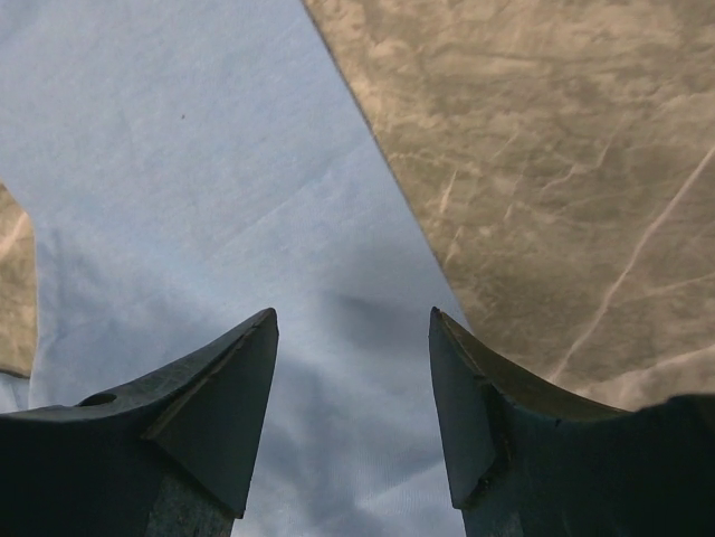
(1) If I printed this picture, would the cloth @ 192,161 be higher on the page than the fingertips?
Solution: Yes
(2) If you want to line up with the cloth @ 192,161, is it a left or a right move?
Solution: Left
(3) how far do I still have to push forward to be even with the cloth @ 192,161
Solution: About 0.067 m
